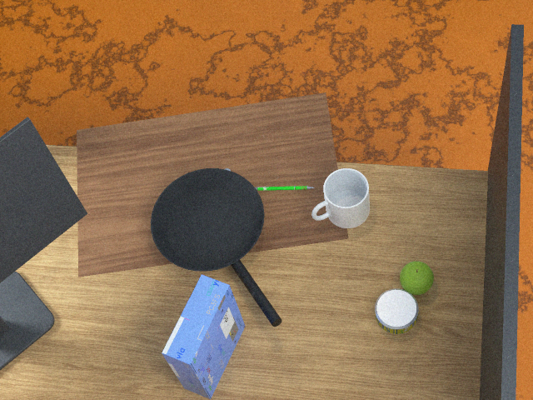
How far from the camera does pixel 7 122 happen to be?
316.2 centimetres

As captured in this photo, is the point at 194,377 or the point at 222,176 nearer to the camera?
the point at 194,377

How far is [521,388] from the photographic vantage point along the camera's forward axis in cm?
258.0

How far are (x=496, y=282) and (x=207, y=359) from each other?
551 millimetres

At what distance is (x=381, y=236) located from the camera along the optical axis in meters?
2.050

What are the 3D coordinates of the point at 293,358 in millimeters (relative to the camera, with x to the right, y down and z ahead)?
(53, 312, 1950)

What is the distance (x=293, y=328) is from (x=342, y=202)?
29.6 centimetres

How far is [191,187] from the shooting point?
2.136m

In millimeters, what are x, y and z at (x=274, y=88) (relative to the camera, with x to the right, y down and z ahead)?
(25, -347, 3102)

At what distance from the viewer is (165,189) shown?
6.920 ft

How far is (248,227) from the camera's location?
2.090 meters

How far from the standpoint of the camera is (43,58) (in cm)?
326.3

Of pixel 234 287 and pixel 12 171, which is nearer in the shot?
pixel 12 171

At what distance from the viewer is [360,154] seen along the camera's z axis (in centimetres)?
295.8

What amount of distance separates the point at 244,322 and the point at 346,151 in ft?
3.562

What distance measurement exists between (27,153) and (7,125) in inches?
58.13

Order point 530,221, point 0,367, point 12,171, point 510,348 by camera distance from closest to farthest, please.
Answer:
point 510,348
point 12,171
point 0,367
point 530,221
